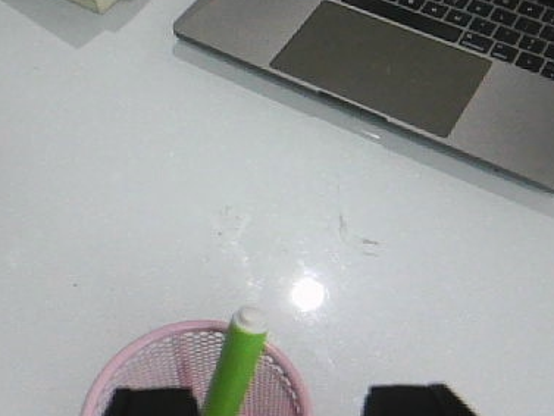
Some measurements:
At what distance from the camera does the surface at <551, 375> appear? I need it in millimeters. 394 mm
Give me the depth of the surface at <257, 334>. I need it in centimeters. 27.6 cm
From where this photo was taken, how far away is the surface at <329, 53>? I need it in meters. 0.529 m
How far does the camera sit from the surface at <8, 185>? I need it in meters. 0.465 m
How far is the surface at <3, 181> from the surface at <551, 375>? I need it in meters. 0.351 m
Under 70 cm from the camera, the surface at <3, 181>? yep
